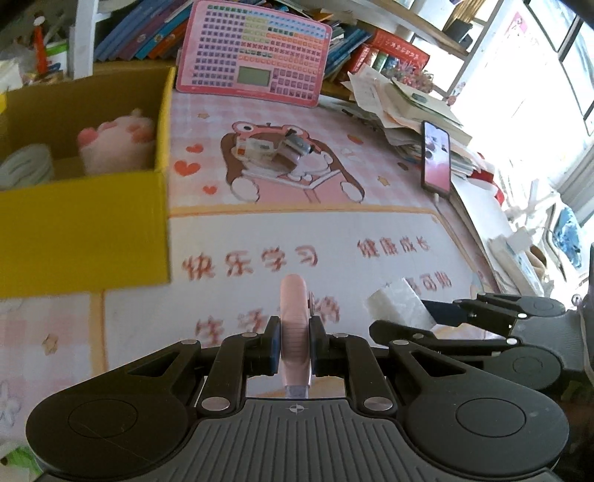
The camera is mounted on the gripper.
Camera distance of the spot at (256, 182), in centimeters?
Approx. 33.9 centimeters
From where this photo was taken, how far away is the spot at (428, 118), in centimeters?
Approx. 49.9 centimeters
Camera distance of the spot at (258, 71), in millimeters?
Approx. 480 millimeters
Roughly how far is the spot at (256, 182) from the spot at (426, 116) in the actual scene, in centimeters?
Approx. 42.0 centimeters
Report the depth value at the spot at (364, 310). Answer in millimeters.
Approx. 274 millimeters
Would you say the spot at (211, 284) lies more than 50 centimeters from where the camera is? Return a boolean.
False
